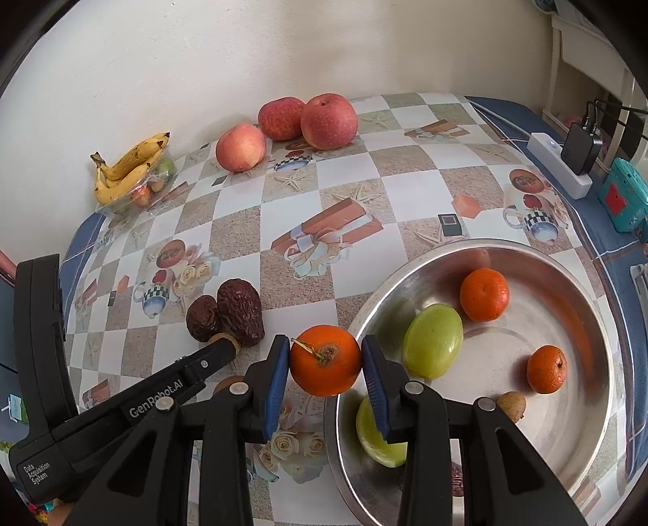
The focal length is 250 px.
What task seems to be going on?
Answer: The gripper seems to be moving a round fruit into or out of the metal bowl.
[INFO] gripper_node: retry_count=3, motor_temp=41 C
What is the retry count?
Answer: The retry count is 3.
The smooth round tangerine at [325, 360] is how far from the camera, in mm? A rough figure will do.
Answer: roughly 106 mm
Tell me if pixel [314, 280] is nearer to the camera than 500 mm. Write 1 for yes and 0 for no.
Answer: 1
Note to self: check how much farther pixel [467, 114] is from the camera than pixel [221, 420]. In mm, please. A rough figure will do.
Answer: roughly 225 mm
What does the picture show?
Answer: A black robotic gripper holds a round orange-red fruit over a table, beside a metal bowl of fruit.
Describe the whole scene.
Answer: A table with a patterned, checkered cloth holds a large metal bowl containing green and orange fruits. Three reddish apples, two dark wrinkled dried fruits and a clear bowl with bananas sit elsewhere on the table. A black gripper reaches in from the bottom, with a round orange-red fruit between its jaws.
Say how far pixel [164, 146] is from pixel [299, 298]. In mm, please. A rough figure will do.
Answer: roughly 405 mm
